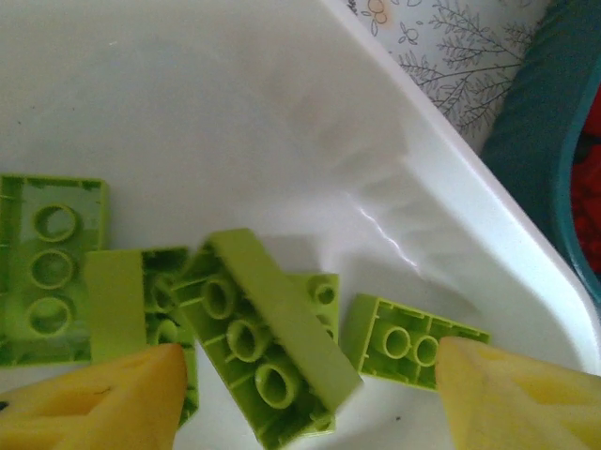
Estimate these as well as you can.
Looking at this photo, is the shallow white plastic tub at (283, 112) farther from the camera than the spot at (439, 177)? Reply YES or NO.
YES
please estimate depth for the spot at (99, 360)
(in m) Round it. Just the number.
0.11
please estimate depth for the spot at (412, 318)
(in m) Round it. Just the number.
0.16
